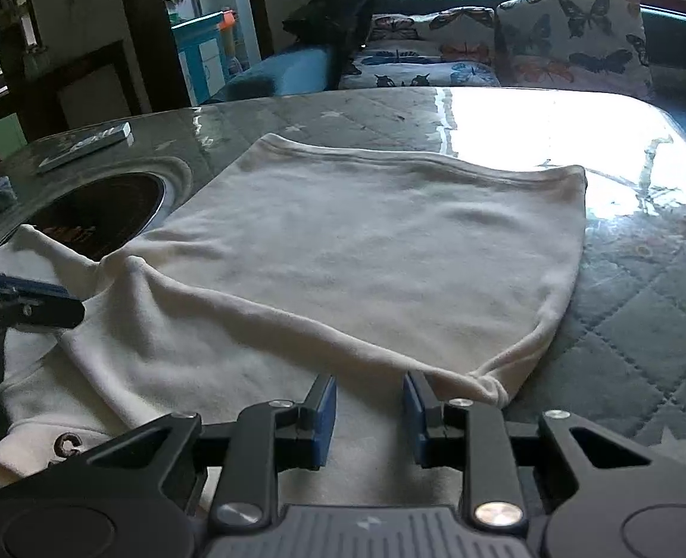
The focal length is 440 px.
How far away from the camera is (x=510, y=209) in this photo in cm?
27.5

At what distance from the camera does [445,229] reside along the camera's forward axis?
26.7 centimetres

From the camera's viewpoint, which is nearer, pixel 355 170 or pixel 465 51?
pixel 355 170

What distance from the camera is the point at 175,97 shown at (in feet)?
7.865

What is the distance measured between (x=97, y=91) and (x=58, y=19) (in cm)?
58.0

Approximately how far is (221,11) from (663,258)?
3927 millimetres

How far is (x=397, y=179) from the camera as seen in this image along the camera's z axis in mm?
327

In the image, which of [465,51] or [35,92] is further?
[35,92]

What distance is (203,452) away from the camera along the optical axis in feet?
0.296

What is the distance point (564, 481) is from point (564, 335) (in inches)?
5.62

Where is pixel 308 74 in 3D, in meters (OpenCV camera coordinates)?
(-0.128, -0.721, 1.442)

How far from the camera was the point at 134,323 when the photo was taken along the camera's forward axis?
235mm

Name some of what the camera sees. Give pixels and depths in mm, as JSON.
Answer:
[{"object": "remote", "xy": [86, 146], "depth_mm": 563}, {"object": "sofa", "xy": [670, 53], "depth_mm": 1272}]

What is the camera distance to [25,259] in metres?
0.350

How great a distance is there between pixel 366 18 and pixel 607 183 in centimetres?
163.8

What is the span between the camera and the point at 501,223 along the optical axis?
0.262 meters

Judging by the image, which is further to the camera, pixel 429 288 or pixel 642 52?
pixel 642 52

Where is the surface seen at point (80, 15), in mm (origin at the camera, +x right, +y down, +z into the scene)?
(-1569, -1527, 1906)
